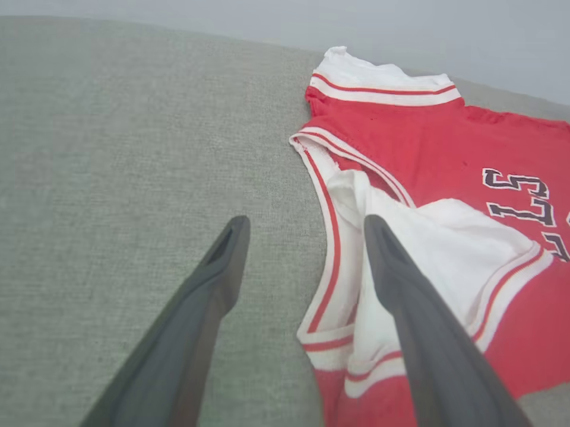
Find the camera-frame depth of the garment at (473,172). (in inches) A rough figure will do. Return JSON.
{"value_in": 9}
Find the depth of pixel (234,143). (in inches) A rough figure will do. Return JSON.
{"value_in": 9}
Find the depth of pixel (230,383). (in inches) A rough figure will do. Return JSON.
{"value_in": 5}
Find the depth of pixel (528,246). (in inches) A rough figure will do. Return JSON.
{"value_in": 7}
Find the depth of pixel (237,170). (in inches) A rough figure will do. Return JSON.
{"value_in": 8}
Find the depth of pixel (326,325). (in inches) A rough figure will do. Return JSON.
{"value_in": 6}
